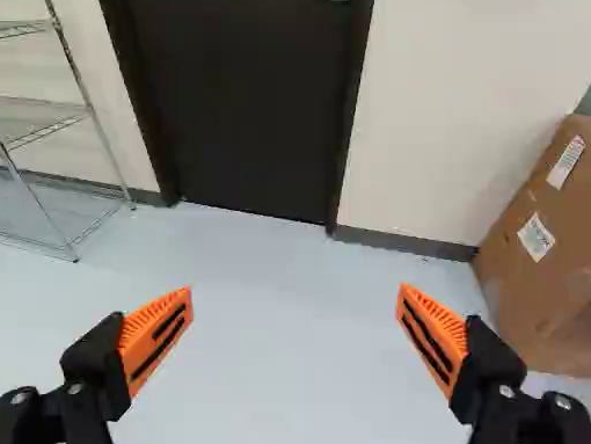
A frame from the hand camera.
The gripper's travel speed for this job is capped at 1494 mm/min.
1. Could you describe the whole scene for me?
The view looks down at a mostly empty, pale floor in front of a light wall with a dark door. A wire shelving unit stands on the left and a brown cardboard box with white labels is on the right. Two orange gripper fingers with black mounts reach in from the lower corners.
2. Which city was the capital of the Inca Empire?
Cusco was the capital of the Inca Empire.
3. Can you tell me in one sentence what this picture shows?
An open gripper with orange fingers is held above a pale floor, facing a dark door in a light wall.
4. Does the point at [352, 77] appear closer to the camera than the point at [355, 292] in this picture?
yes
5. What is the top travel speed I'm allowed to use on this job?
The top travel speed is 1494 mm/min.
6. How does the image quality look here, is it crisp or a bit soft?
Bright but slightly soft
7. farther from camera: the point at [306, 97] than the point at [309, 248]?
no
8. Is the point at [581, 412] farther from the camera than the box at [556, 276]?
no
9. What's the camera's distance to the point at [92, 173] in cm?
150.6 centimeters
